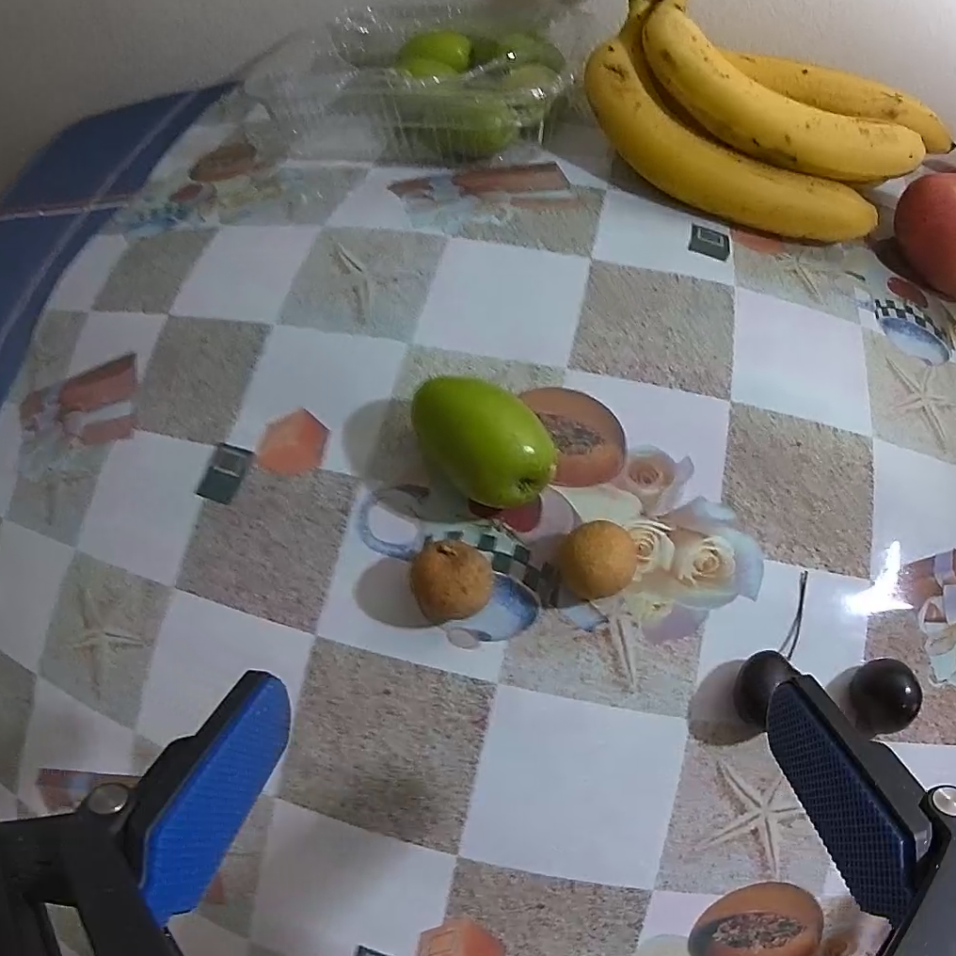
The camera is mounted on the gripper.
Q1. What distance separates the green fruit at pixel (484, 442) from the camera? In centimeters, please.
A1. 18.2

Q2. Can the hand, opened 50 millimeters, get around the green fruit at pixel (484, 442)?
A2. Yep

